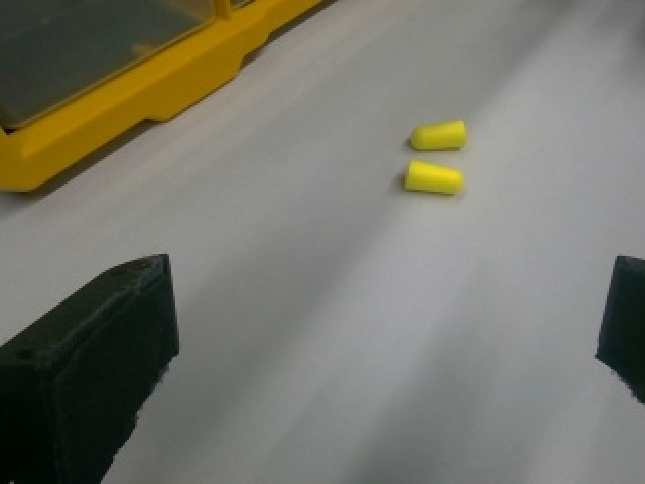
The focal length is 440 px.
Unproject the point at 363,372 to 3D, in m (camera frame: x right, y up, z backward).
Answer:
(0.014, -0.045, -0.150)

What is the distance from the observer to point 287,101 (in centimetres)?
23.3

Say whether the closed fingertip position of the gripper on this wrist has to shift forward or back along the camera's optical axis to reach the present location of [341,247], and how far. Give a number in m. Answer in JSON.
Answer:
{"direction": "forward", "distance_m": 0.067}

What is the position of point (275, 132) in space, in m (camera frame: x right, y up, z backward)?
(-0.023, 0.055, -0.219)

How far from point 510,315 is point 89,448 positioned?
14.3cm

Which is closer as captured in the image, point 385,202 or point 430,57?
point 385,202

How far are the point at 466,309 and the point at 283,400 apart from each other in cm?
7.5

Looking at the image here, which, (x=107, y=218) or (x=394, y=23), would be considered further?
(x=394, y=23)

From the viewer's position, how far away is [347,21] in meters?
0.280

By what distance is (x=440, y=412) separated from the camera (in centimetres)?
14.2

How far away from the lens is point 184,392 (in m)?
0.147

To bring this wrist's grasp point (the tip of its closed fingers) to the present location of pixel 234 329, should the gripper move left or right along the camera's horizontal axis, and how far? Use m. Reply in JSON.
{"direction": "left", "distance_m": 0.048}

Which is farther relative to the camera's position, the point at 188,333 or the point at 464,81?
the point at 464,81

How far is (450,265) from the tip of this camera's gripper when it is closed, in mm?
71

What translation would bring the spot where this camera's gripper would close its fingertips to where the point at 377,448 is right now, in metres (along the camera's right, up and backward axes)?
(0.001, -0.058, -0.024)

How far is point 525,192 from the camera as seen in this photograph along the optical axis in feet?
0.646

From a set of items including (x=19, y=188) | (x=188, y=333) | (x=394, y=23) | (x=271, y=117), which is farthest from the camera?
(x=394, y=23)

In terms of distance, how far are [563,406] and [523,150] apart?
12.5 centimetres

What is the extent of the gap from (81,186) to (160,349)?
0.479ft

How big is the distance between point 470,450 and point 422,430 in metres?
0.016

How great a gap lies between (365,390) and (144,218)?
0.115 metres

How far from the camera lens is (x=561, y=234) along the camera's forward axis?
0.600 ft

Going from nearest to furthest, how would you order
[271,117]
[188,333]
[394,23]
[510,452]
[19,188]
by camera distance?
[510,452], [188,333], [19,188], [271,117], [394,23]

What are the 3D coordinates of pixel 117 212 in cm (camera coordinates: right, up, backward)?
(-8.6, 1.2, -19.0)

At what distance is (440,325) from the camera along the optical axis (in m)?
0.160

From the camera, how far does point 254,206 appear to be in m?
0.192

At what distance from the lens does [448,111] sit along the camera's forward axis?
9.00 inches
